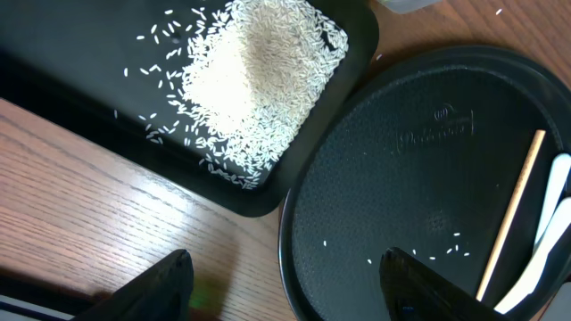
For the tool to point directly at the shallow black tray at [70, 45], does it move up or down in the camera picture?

up

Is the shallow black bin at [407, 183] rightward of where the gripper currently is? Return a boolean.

true

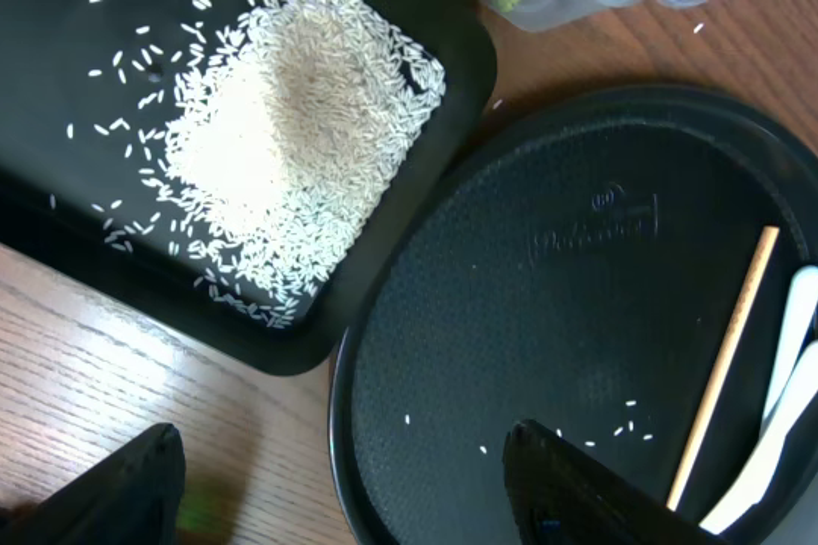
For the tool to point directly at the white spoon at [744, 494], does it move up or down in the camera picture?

down

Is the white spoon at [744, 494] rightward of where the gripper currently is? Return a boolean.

true

